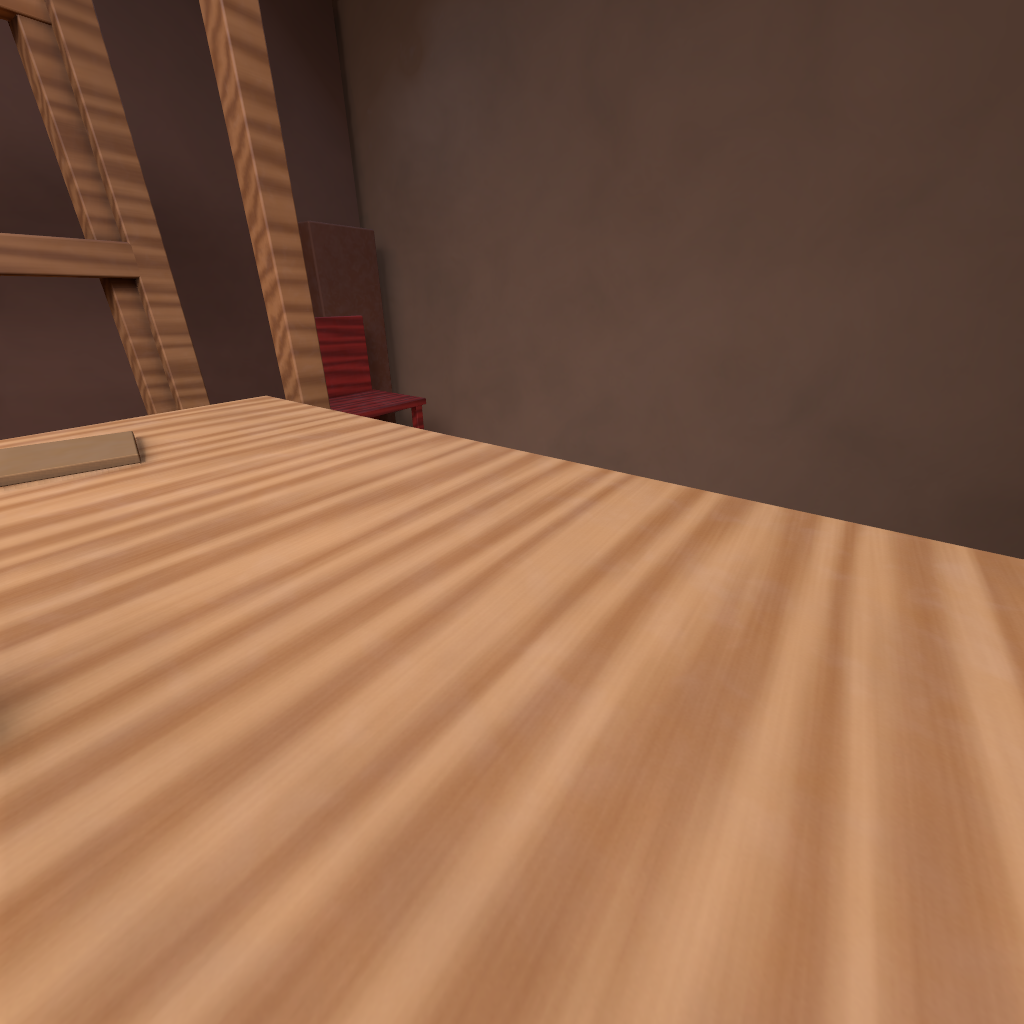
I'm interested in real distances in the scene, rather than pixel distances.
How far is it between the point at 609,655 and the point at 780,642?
10.6 cm

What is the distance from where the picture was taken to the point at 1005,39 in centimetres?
110.9

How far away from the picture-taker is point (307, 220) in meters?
2.226

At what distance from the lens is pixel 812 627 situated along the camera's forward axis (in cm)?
28.3

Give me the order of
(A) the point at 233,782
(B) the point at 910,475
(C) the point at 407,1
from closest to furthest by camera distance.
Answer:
1. (A) the point at 233,782
2. (B) the point at 910,475
3. (C) the point at 407,1

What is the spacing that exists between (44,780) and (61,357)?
2.165 meters

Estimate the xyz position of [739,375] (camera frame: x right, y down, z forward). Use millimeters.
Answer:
(868, -521, 1704)

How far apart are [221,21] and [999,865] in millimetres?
1280

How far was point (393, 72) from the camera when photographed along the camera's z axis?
2075 mm

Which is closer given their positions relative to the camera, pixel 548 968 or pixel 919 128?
pixel 548 968

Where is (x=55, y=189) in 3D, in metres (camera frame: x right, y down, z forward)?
(-1.564, -1.105, 1.531)

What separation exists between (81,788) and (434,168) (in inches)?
103.24

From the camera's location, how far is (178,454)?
0.591 meters

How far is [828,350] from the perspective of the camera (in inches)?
60.00

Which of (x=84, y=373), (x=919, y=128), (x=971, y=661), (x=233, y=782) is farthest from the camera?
(x=84, y=373)

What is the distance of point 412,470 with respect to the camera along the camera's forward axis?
1.761 feet

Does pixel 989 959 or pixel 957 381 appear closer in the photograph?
pixel 989 959

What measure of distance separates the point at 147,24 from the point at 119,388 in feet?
4.272

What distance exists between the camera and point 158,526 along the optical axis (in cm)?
40.6

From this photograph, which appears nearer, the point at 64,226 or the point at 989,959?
the point at 989,959

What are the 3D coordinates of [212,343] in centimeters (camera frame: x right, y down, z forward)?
(-135.7, -76.3, 202.4)

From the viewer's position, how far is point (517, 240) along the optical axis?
202.0 centimetres

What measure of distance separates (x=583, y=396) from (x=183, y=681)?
80.14 inches
